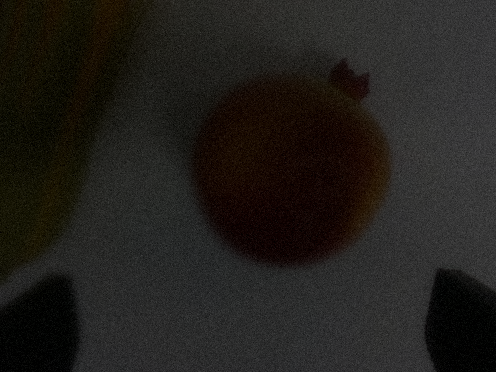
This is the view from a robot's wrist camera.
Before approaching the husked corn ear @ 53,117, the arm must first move 3.1 inches left and 1.0 inches up.
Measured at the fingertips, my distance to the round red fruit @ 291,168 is 2.0 inches.
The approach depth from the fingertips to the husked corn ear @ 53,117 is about 3.7 inches.
